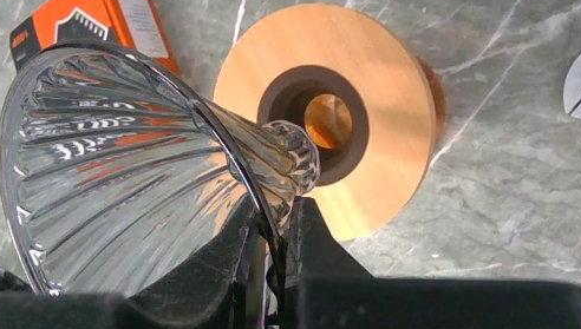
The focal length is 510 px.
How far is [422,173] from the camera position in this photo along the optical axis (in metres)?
0.236

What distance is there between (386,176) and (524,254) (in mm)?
175

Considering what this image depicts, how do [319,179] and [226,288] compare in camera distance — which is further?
[319,179]

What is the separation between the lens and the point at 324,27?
0.244 m

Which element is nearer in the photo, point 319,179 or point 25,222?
point 25,222

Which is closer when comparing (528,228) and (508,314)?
(508,314)

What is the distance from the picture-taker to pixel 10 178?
6.78 inches

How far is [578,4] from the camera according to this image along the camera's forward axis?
31.2 centimetres

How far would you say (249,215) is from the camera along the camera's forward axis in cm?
12.3

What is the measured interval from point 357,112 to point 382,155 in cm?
2.3

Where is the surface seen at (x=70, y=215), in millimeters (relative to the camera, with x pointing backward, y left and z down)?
(-179, 76, 17)

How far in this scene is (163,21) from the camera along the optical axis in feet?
1.511

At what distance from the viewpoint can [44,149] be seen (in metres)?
0.171

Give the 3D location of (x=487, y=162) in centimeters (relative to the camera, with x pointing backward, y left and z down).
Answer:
(-35.7, -13.9, -0.2)

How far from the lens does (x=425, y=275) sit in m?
0.395

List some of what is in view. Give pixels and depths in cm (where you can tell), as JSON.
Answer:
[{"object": "wooden-collared stand", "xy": [325, 125], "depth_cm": 26.5}, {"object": "glass dripper", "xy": [124, 155]}]

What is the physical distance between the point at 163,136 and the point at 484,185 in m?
0.262

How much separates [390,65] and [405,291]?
21.0 cm
